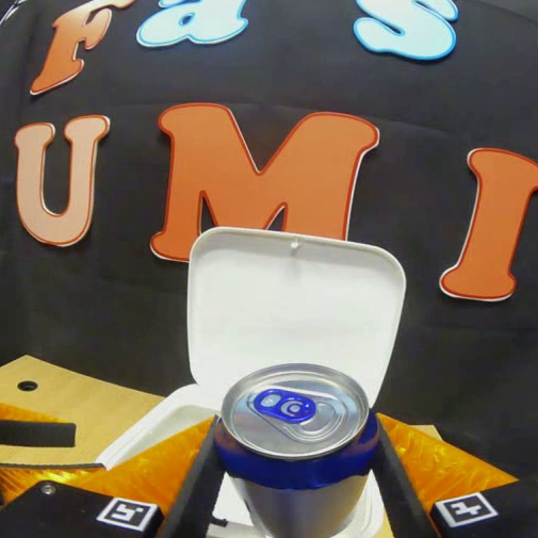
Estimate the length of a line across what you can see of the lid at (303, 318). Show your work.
Real size ~ 18.8 cm
Edges: (188, 318), (400, 318)
Size in the image = 400 - 188 = 212 px
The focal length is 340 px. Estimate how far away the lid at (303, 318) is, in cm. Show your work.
Distance = focal length * real size / size in the image = 340 * 18.8 / 212 = 30.2 cm
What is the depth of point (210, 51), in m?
0.442
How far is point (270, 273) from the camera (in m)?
0.280
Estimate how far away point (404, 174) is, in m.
0.467
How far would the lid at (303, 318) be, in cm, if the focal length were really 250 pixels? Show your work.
Distance = focal length * real size / size in the image = 250 * 18.8 / 212 = 22.2 cm
